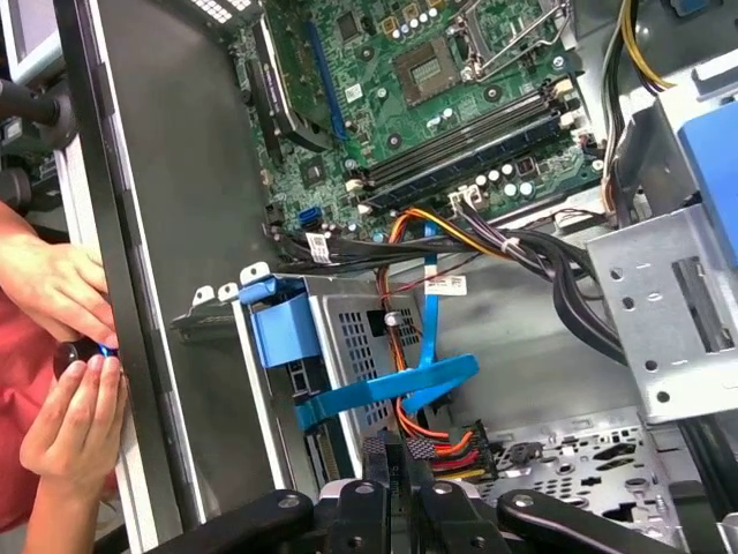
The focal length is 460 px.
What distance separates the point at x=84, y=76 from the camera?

About 0.250 m

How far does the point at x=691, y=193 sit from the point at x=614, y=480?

About 0.137 m

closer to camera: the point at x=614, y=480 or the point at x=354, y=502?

The point at x=354, y=502

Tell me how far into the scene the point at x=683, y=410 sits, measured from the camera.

About 0.138 m

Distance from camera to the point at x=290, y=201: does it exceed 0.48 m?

No

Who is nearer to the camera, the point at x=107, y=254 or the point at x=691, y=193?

The point at x=691, y=193

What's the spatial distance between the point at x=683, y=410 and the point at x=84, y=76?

About 0.316 m

